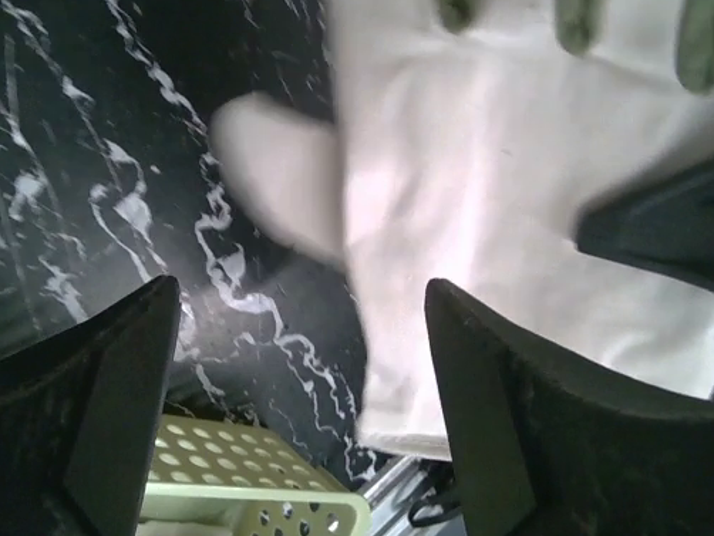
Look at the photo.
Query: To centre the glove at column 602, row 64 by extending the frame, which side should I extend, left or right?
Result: right
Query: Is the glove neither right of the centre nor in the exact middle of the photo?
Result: no
